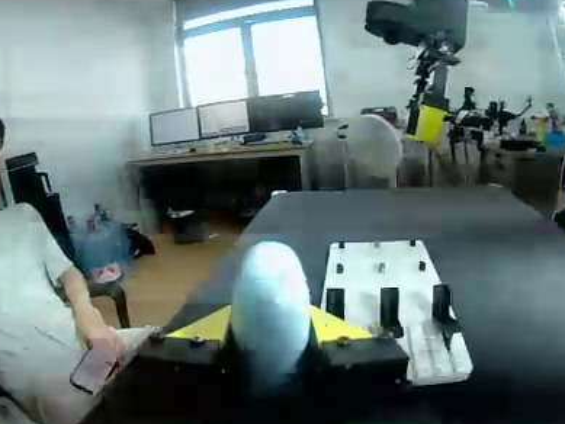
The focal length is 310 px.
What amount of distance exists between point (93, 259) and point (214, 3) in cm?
268.1

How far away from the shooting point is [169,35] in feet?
8.979

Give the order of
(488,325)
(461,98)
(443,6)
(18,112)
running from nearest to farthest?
1. (443,6)
2. (488,325)
3. (18,112)
4. (461,98)

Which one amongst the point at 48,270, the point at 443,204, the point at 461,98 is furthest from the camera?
the point at 461,98

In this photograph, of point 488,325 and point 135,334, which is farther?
point 135,334

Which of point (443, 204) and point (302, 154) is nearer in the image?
point (443, 204)

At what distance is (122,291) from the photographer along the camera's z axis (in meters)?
0.795

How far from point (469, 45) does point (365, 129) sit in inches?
75.19

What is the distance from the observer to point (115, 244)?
1.902m

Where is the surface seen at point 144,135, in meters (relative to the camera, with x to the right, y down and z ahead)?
(-1.423, -0.777, 2.859)

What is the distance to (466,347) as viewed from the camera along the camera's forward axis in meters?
0.248

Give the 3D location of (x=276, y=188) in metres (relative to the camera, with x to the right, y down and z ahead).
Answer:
(-0.047, -0.194, 2.476)

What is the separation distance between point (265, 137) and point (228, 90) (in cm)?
80.4

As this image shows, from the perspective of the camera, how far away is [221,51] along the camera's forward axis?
283.4 cm

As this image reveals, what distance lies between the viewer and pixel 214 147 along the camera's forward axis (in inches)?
98.59

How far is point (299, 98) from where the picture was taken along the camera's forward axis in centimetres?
247.1

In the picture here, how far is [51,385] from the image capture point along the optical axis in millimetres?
432

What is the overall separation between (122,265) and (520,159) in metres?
2.604

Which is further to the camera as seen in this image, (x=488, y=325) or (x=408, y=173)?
(x=408, y=173)

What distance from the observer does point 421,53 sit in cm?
28.4

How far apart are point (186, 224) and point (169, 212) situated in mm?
172

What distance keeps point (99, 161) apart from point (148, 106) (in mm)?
925

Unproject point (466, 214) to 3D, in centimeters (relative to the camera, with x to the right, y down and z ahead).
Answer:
(40.1, 1.0, 57.8)
